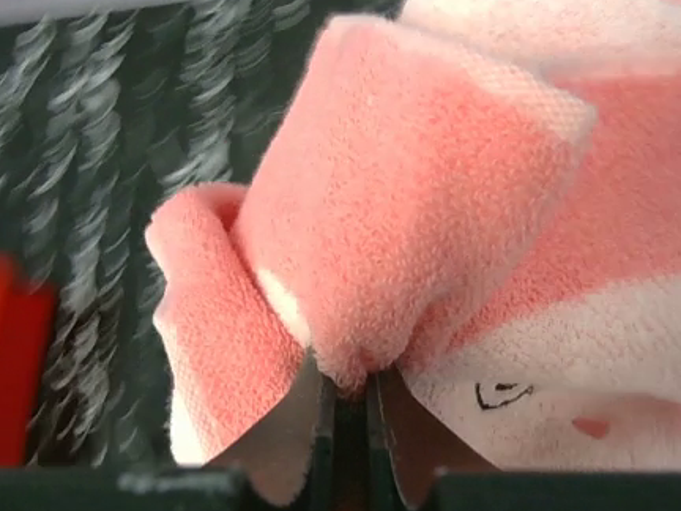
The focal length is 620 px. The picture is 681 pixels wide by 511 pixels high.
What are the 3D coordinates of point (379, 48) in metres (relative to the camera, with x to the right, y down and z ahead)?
(0.009, -0.045, 0.137)

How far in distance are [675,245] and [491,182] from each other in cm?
5.8

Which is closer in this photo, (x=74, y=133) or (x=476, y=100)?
(x=476, y=100)

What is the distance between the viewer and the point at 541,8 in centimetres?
15.2

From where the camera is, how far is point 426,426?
92 millimetres

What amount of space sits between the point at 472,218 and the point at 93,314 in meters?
0.547

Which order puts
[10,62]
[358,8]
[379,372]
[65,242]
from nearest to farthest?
[379,372] < [358,8] < [65,242] < [10,62]

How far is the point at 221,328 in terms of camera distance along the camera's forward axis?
14.0 centimetres

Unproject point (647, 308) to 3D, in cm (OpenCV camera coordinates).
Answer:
(7.3, 1.3, 14.5)

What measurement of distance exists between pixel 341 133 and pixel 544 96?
0.140ft

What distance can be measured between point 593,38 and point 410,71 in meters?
0.054

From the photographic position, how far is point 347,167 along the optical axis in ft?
0.428

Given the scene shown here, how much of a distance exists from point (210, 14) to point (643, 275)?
577mm

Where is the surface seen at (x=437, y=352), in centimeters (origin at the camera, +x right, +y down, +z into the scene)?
(2.2, 2.2, 13.9)

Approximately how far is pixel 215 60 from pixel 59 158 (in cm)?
19.7

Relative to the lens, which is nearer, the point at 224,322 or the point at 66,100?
the point at 224,322

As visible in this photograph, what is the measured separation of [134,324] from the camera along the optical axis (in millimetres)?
582

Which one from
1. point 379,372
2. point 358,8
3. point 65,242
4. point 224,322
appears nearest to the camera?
point 379,372

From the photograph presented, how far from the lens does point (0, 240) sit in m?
0.658

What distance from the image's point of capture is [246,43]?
0.605 m

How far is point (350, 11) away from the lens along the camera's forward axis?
0.574 metres

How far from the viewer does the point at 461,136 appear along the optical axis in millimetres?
125

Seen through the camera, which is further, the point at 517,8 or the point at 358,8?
the point at 358,8
